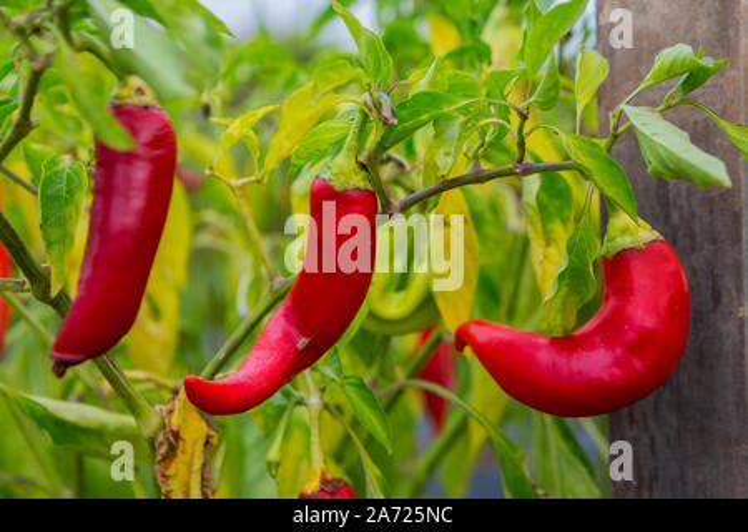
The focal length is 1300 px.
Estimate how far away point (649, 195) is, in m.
0.709
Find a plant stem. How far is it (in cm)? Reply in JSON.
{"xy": [482, 178], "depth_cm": 61.6}
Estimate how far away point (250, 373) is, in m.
0.572
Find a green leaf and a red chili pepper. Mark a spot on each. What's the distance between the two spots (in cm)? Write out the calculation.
Green leaf: pixel (60, 211), depth ≈ 58.0 cm
Red chili pepper: pixel (118, 236), depth ≈ 53.8 cm
Gap across the image ≈ 3.6 cm
Depth gap = 58.0 - 53.8 = 4.2 cm
Straight-line distance = √(gap across the image² + depth gap²) = √(3.6² + 4.2²) = 5.5 cm
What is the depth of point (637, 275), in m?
0.596
